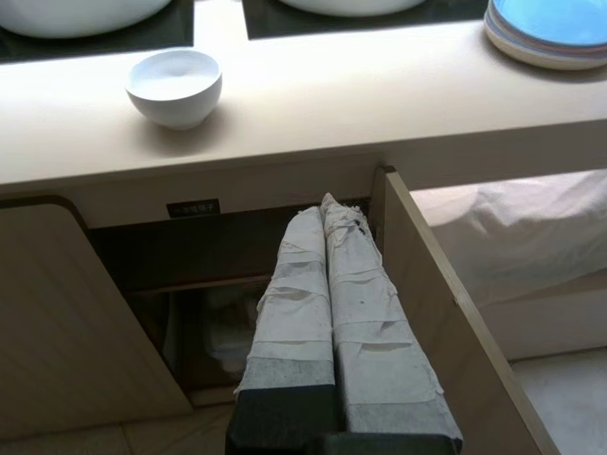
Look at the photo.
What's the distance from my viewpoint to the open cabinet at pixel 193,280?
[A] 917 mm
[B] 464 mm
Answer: A
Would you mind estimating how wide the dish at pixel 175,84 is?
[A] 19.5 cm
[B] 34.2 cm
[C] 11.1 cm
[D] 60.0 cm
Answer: C
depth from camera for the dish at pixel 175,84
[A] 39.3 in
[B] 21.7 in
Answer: B
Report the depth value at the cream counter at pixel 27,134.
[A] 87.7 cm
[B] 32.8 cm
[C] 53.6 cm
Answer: C
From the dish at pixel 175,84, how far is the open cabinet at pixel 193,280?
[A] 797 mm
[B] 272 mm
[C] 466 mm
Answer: C
